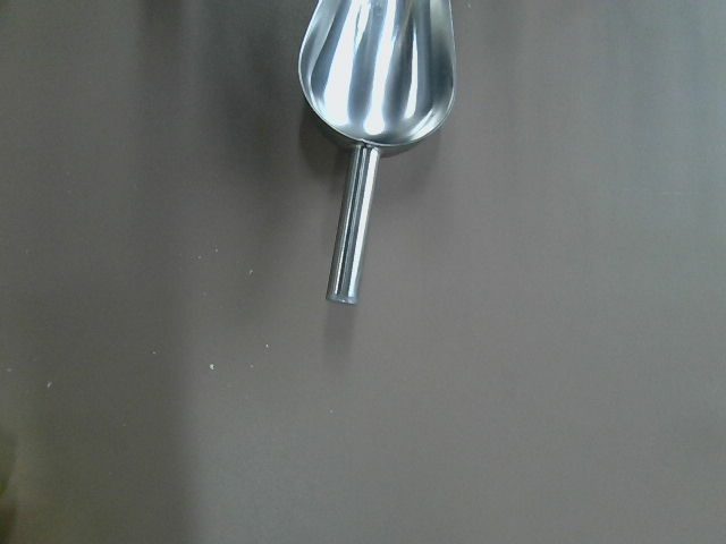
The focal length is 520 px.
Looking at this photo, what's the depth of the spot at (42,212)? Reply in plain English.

32 centimeters.

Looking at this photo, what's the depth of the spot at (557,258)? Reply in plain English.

37 centimeters.

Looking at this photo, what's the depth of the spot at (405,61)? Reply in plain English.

33 centimeters.

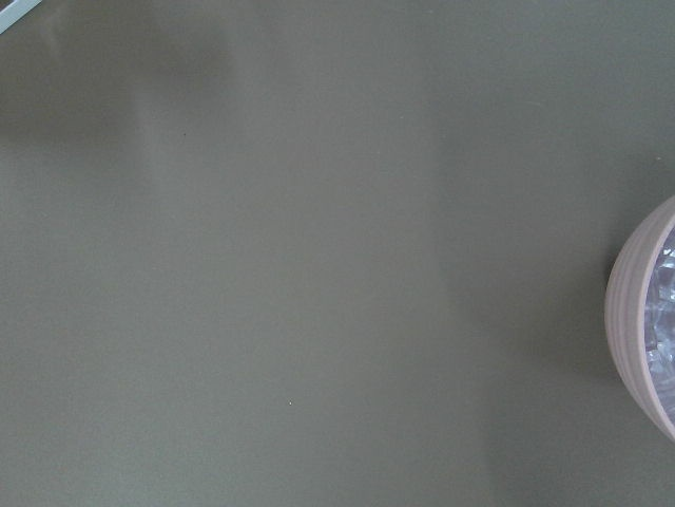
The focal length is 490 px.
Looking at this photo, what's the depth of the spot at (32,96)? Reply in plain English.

34 centimeters.

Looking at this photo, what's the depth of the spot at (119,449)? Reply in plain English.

35 centimeters.

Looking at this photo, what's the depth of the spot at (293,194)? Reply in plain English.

35 centimeters.

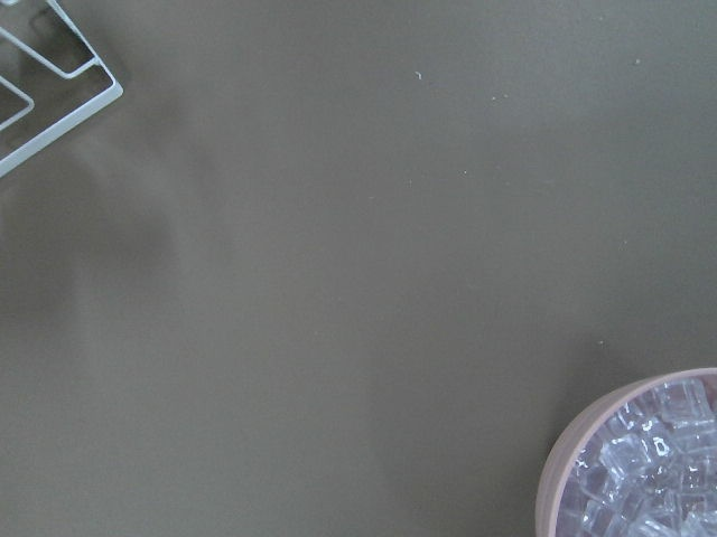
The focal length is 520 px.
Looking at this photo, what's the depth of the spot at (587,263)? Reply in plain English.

39 centimeters.

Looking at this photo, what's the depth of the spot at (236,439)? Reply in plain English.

37 centimeters.

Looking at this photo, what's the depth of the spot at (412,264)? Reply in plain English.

39 centimeters.

